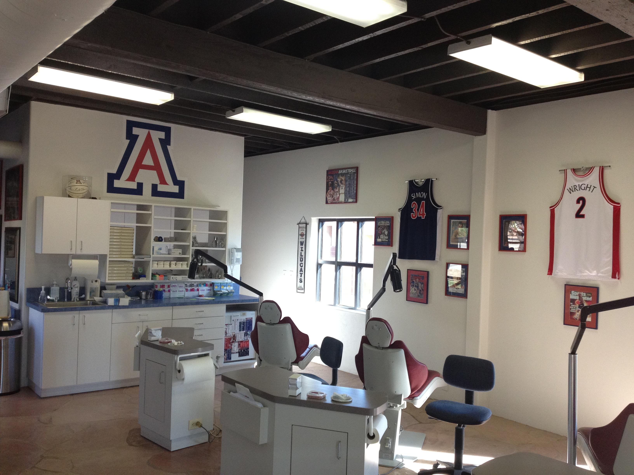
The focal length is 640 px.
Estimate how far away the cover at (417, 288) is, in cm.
741.8
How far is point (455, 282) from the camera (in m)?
6.75
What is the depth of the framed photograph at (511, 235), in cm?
622.5
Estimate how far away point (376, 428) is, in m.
3.54
